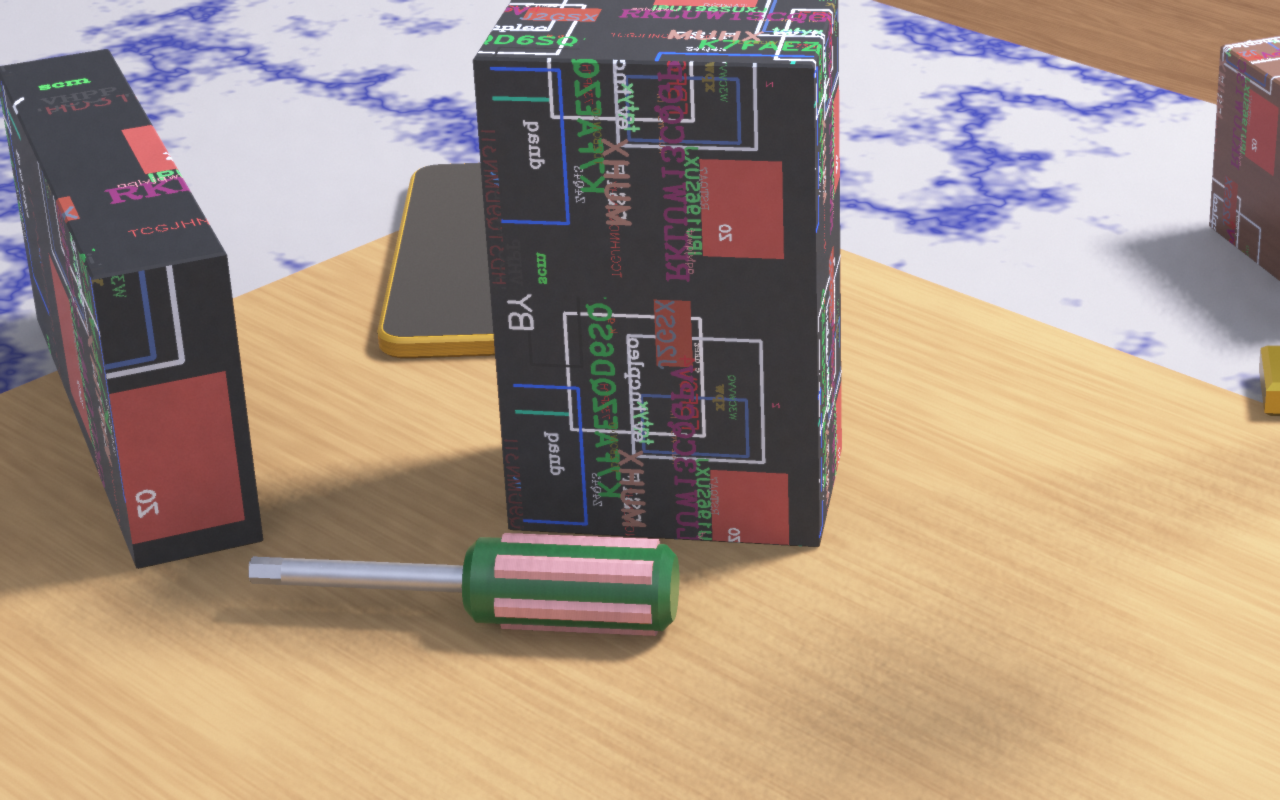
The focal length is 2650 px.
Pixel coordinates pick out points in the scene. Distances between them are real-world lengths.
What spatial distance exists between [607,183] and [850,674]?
15.2 centimetres

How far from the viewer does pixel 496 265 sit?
29.93 inches

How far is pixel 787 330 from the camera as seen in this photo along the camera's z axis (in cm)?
75.4

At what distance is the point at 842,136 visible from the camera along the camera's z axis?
3.501ft

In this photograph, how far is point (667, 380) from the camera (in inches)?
30.24

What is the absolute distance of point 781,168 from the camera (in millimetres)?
730

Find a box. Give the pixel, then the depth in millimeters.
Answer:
(665, 265), 751 millimeters

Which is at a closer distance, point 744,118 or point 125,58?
point 744,118

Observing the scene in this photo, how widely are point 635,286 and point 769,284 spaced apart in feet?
0.13

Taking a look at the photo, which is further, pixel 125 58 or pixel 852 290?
pixel 125 58

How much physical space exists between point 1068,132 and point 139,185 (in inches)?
16.36

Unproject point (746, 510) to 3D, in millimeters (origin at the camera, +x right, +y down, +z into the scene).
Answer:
(32, 33, 784)

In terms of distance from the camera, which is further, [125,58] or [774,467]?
[125,58]

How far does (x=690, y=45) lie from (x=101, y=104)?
231 millimetres

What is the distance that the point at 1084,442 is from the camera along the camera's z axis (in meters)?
0.84

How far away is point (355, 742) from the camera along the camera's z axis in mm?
708

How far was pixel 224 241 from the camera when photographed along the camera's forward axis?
3.287ft

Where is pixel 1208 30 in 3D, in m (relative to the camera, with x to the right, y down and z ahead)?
(0.631, -0.410, 2.941)
